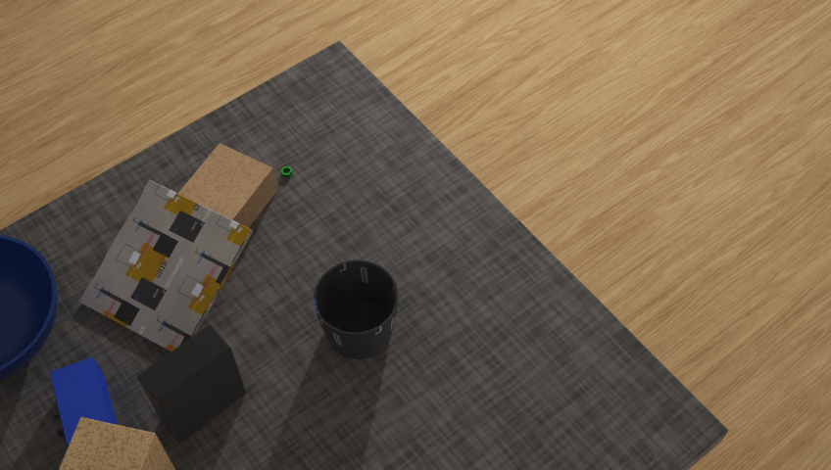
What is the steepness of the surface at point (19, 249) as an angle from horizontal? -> 77°
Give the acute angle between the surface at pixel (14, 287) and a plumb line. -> 49°
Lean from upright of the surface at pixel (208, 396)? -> 0°
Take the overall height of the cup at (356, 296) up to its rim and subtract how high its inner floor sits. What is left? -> 5.9 centimetres
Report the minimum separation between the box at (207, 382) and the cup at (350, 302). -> 7.7 centimetres
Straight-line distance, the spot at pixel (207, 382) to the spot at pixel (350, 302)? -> 16.2 centimetres
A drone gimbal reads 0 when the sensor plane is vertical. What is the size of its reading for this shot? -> 57°
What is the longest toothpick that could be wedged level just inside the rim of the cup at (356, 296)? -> 6.8 centimetres
